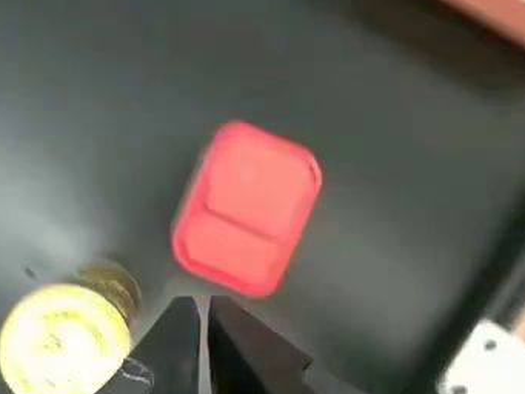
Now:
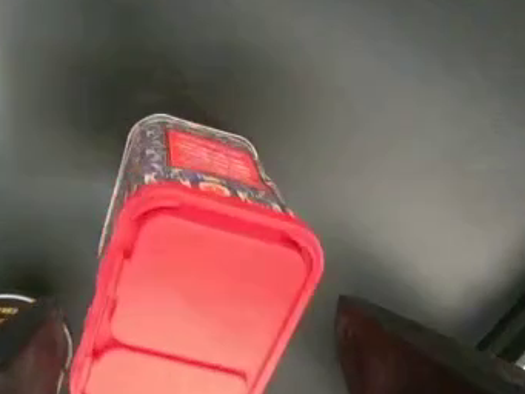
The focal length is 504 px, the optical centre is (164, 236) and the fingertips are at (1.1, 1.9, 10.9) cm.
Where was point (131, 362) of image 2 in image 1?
[214, 223]
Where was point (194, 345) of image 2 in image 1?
[251, 216]
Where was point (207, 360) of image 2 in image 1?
[256, 228]
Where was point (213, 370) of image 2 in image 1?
[259, 236]
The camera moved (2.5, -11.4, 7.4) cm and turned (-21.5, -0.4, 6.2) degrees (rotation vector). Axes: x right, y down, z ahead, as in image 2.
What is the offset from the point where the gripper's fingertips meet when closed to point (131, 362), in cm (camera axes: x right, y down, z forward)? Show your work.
In image 1: (214, 223)
Lens distortion: small
Corrected for the turn = (214, 223) rotated by (21.5, 0.4, -6.2) degrees = (209, 16)
Disparity in y = 16 - 362 = -346 px
Pixels from centre = 16 - 236 = -220 px
Depth = (focal length × move down - pixels from centre × move ahead) / disparity = (504 × (-11.4) - (-220) × 7.4) / (-346) = (-5745.6 - (-1628)) / (-346) = -4117.6 / (-346) = 11.9 cm
Right of the camera = (x - centre x) × depth / focal length = (131 - 164) × 11.9 / 504 = -0.8 cm
Down from the camera = (y - centre y) × depth / focal length = (362 - 236) × 11.9 / 504 = 3.0 cm
From the fingertips = (right, down, depth) - fingertips = (-0.8, 3.0, 11.9) - (1.1, 1.9, 10.9) = (-1.9, 1.1, 1.0) cm
Between the fingers? maybe
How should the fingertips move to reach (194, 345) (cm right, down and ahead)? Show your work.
In image 1: (251, 216)
Lens distortion: small
Corrected for the turn = (251, 216) rotated by (21.5, 0.4, -6.2) degrees = (249, 3)
Disparity in y = 3 - 345 = -342 px
Pixels from centre = 3 - 236 = -233 px
Depth = (focal length × move down - pixels from centre × move ahead) / disparity = (504 × (-11.4) - (-233) × 7.4) / (-342) = (-5745.6 - (-1724.2)) / (-342) = -4021.4 / (-342) = 11.8 cm
Right of the camera = (x - centre x) × depth / focal length = (194 - 164) × 11.8 / 504 = 0.7 cm
Down from the camera = (y - centre y) × depth / focal length = (345 - 236) × 11.8 / 504 = 2.6 cm
From the fingertips = (right, down, depth) - fingertips = (0.7, 2.6, 11.8) - (1.1, 1.9, 10.9) = (-0.4, 0.7, 0.9) cm
Between the fingers? maybe
